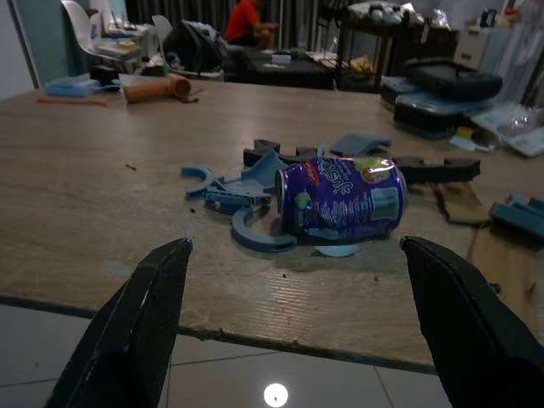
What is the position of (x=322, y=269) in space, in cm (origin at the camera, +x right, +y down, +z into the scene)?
(3.7, 4.7, 26.3)

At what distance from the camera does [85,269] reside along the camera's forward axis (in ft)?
0.835

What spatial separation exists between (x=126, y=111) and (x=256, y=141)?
12.14 inches

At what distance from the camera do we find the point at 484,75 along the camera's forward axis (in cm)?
53.8

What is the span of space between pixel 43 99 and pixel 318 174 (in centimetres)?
60.8

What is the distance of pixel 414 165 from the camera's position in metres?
0.338

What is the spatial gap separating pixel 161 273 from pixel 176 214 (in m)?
0.243

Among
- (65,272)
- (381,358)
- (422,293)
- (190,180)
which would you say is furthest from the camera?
(190,180)

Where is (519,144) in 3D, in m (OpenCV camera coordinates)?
(0.334, -0.080, 0.486)

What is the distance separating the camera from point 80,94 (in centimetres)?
66.7

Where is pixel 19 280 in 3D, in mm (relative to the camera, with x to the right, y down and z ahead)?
(-170, 51, 243)

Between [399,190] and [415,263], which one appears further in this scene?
[399,190]

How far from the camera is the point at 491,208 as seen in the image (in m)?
0.320

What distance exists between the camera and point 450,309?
8.2cm

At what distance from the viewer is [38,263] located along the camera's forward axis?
257mm

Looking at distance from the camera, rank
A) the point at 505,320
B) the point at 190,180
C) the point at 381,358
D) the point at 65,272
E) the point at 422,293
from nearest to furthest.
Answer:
the point at 505,320 → the point at 422,293 → the point at 381,358 → the point at 65,272 → the point at 190,180

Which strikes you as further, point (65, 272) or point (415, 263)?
point (65, 272)

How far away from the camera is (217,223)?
311 mm

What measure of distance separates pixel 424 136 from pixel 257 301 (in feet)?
1.380

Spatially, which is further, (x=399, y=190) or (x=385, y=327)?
(x=399, y=190)

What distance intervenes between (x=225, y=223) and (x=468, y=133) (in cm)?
40.4

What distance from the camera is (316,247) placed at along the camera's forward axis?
283mm

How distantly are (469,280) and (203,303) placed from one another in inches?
7.05
